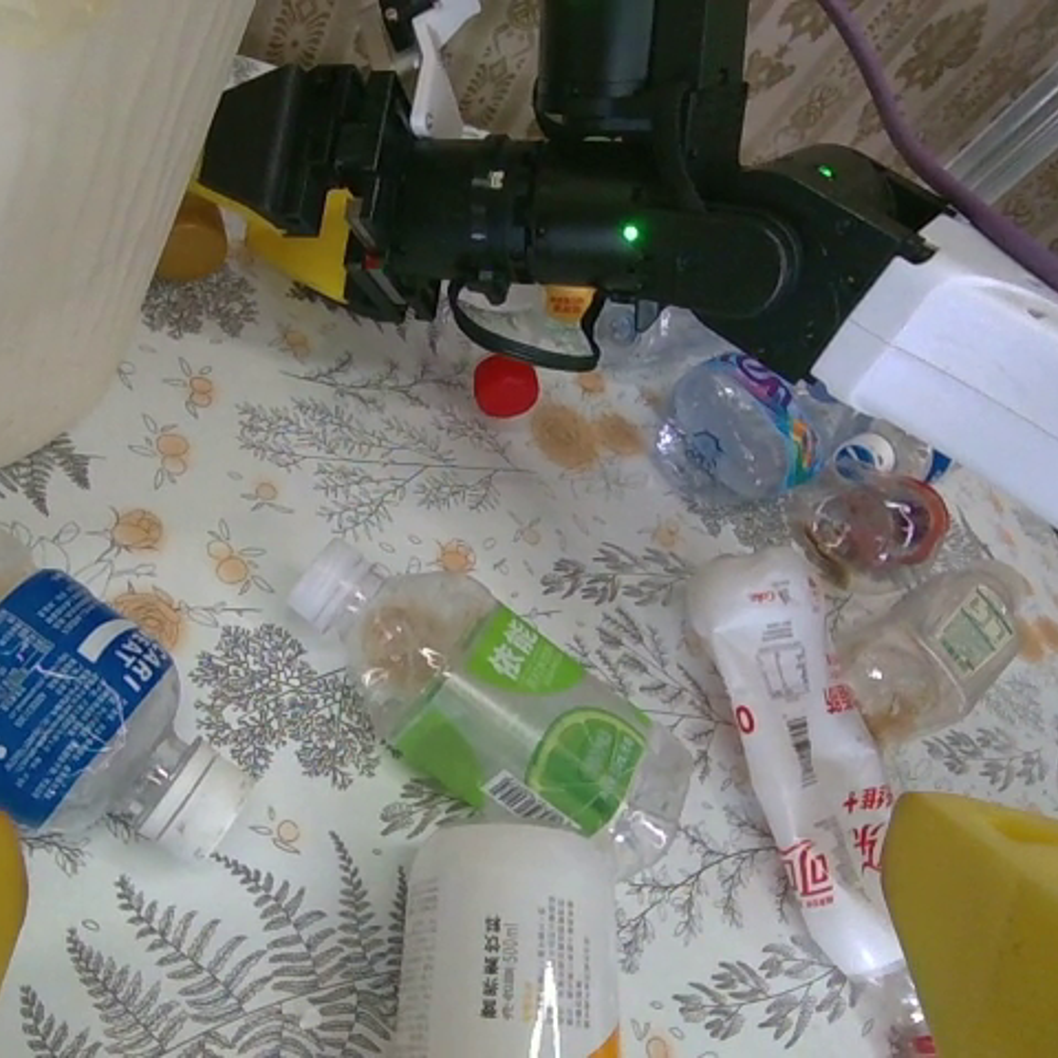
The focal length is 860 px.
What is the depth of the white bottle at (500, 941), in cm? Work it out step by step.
Physical size ≈ 6.4 cm
Opposite edges: (404, 941), (613, 941)
Size in the image = 613 − 404 = 209 px
Distance from the camera = focal length × physical size / size in the image = 860 × 6.4 / 209 = 26.3 cm
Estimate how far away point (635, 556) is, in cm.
44.7
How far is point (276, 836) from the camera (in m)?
0.294
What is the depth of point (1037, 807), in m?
0.488
